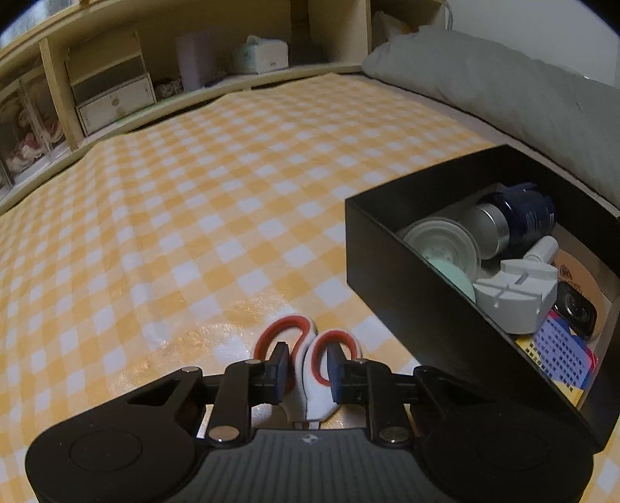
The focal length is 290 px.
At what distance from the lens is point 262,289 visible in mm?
195

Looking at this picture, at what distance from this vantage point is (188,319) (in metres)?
0.182

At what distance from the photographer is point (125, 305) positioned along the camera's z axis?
186 millimetres

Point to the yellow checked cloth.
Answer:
[193, 217]

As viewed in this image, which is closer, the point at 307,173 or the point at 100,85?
the point at 307,173

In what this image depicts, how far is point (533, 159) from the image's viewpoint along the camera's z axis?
0.183 metres

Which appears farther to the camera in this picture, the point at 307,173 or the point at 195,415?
the point at 307,173

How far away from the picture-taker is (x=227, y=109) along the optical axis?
402 millimetres

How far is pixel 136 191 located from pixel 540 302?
37.7 centimetres

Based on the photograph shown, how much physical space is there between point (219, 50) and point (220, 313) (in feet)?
2.433

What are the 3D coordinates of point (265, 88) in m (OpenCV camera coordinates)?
(-0.092, -0.408, 0.504)

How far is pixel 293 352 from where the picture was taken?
15.3 cm

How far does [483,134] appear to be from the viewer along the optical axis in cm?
37.5

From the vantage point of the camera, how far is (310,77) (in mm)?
538

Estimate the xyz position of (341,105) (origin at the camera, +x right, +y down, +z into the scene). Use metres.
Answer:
(0.052, -0.287, 0.405)

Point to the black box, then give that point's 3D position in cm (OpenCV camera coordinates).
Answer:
[391, 267], at (4.1, -0.7, 14.1)

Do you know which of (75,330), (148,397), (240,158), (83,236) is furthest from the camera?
(240,158)

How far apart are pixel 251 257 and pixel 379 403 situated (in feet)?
0.529

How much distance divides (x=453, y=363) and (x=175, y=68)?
784mm

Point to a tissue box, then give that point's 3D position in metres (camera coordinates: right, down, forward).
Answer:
(263, 56), at (-0.103, -0.508, 0.499)
